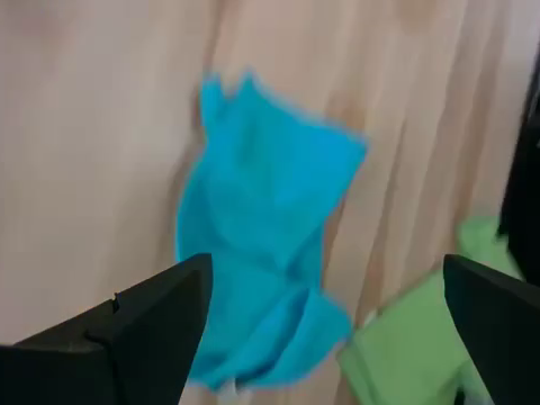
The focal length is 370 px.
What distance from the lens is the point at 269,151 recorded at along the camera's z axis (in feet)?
0.87

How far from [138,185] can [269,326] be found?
5.10 inches

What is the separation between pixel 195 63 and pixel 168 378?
0.711ft

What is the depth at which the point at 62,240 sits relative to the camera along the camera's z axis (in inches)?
8.92

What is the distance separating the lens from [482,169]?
399 millimetres

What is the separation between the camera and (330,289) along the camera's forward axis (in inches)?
12.55

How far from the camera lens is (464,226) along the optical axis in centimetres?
37.5

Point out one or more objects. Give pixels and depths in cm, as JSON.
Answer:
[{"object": "teal towel", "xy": [264, 241], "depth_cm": 26.4}]

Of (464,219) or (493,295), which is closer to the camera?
(493,295)

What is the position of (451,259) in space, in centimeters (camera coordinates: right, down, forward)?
(5.2, 1.6, 10.0)

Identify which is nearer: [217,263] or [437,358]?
[217,263]

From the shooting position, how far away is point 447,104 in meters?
0.36

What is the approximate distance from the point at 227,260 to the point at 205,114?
10.0 cm

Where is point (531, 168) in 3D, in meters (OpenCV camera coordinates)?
(0.324, -0.043, 0.427)

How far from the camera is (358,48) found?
0.31 m

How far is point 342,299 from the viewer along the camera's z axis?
0.33 metres

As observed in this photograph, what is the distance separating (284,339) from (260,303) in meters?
0.03
